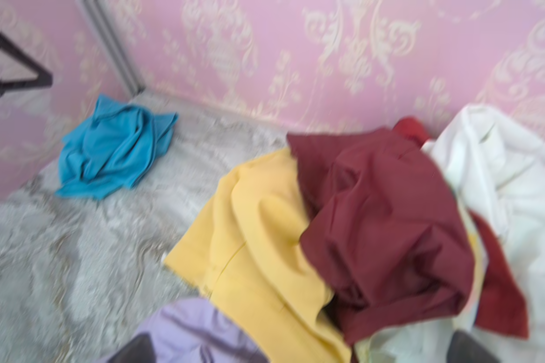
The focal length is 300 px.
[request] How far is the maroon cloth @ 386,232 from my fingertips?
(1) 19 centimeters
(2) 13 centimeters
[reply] 1
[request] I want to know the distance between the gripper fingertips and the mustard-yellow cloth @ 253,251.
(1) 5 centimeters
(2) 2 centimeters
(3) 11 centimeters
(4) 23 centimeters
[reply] 4
